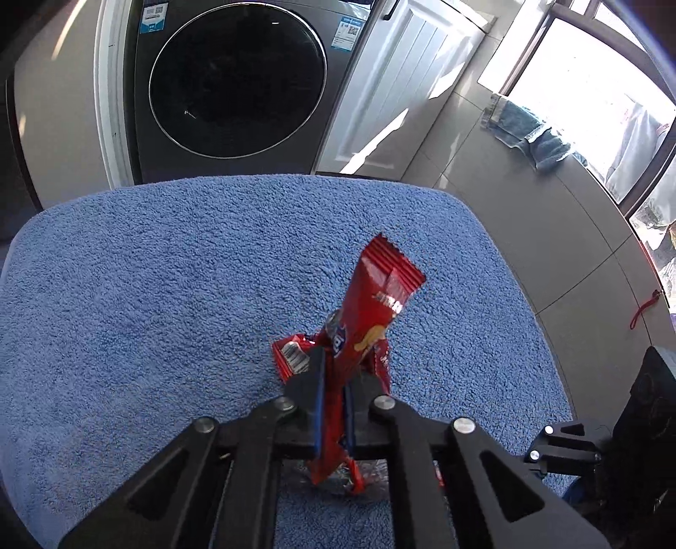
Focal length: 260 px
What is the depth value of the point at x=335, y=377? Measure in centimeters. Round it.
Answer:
Roughly 10 centimeters from the viewpoint.
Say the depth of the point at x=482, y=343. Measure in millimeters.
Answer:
210 millimeters or so.
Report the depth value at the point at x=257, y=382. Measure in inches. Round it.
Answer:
That's 5 inches.
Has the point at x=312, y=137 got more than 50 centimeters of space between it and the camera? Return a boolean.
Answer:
true
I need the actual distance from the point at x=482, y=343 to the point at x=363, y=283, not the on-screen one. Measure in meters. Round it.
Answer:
It comes to 0.18 meters.
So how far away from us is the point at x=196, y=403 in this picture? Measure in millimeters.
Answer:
Estimated at 120 millimeters.
